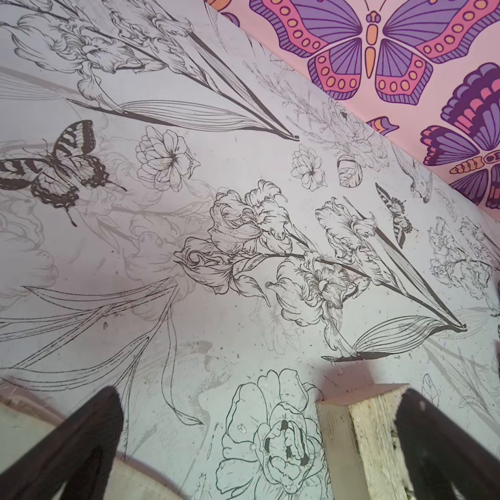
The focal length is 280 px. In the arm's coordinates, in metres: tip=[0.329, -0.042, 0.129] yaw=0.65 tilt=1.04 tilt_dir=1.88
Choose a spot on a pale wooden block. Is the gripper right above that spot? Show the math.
Pale wooden block: pixel (364, 455)
Spot straight below the gripper: (171, 403)
Gap right in the image: about 0.132 m
Gap up in the image: about -0.031 m
Image right, in the arm's axes = (cos(yaw), sin(yaw)) = (cos(0.65), sin(0.65)) = (0.796, 0.605)
Image up, in the arm's axes = (-sin(yaw), cos(yaw)) = (-0.605, 0.796)
Move = gap right * image right + gap up * image up = 0.132 * (0.796, 0.605) + (-0.031) * (-0.605, 0.796) = (0.124, 0.055) m
Target = tip + move = (0.329, -0.042) + (0.124, 0.055) = (0.453, 0.013) m
Length of the move = sqrt(0.124^2 + 0.055^2) = 0.136 m
Lined up (within 0.02 m)? 0.136 >= 0.02, so no
